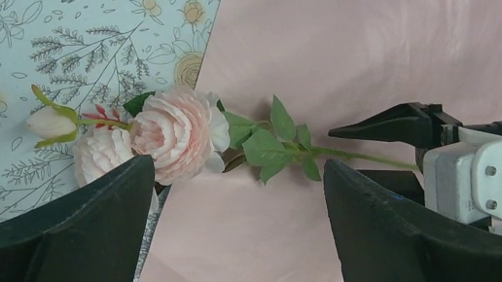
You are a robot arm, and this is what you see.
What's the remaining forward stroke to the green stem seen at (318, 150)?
141 millimetres
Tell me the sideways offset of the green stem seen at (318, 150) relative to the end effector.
right 79 millimetres
